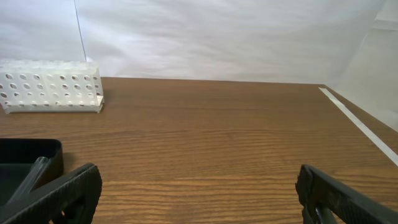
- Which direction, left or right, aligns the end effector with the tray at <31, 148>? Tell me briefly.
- I'm going with left.
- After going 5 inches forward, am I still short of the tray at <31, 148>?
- Yes
